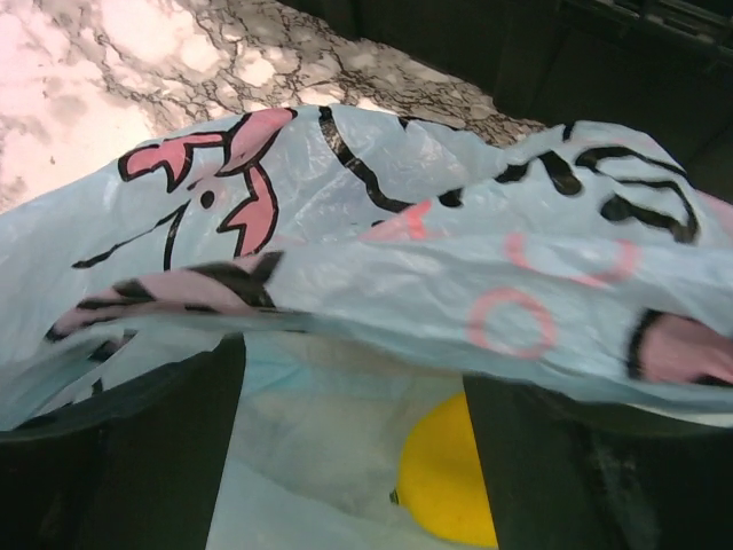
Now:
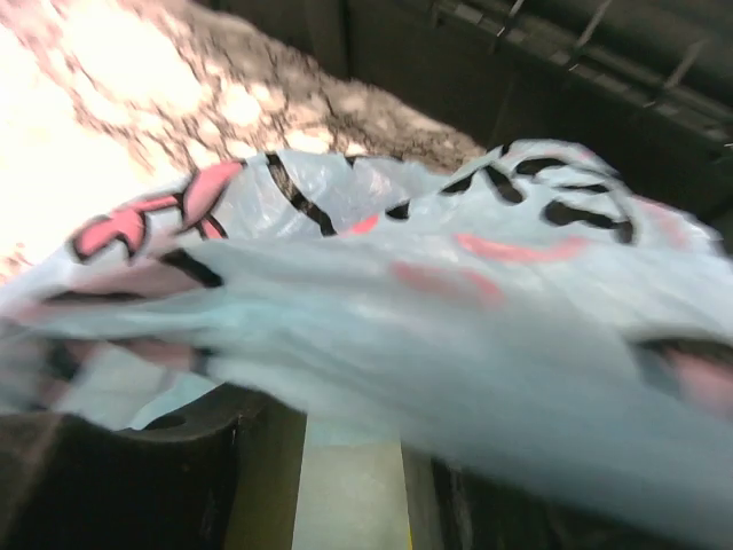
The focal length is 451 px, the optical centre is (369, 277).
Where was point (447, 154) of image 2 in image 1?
[454, 103]
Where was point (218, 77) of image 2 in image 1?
[234, 43]
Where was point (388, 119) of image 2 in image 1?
[397, 73]
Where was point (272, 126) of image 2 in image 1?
[286, 86]
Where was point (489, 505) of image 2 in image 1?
on the gripper
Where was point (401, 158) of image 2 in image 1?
[411, 110]
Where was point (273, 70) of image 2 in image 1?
[286, 34]
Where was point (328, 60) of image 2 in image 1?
[337, 21]
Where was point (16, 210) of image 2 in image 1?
[55, 172]
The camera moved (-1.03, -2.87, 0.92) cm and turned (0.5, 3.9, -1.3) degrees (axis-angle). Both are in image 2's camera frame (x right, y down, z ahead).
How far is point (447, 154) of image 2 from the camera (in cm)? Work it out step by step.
Match in image 1: (454, 103)
Lens distortion: small
With the camera's turn undone = (454, 103) rotated by (-0.5, -3.9, 1.3) degrees = (426, 111)
Parallax in y = 111 - 154 = -43 px
Pixels from centre = 111 - 277 = -166 px
Depth = (focal length × move down - pixels from centre × move ahead) / parallax = (451 × (-2.87) - (-166) × 0.92) / (-43) = (-1294.37 - (-152.72)) / (-43) = -1141.65 / (-43) = 26.6 cm
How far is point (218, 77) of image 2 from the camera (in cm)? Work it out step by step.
Match in image 1: (234, 43)
Lens distortion: small
With the camera's turn undone = (234, 43) rotated by (-0.5, -3.9, 1.3) degrees = (206, 39)
Parallax in y = 39 - 77 = -38 px
Pixels from centre = 39 - 277 = -238 px
Depth = (focal length × move down - pixels from centre × move ahead) / parallax = (451 × (-2.87) - (-238) × 0.92) / (-38) = (-1294.37 - (-218.96)) / (-38) = -1075.41 / (-38) = 28.3 cm
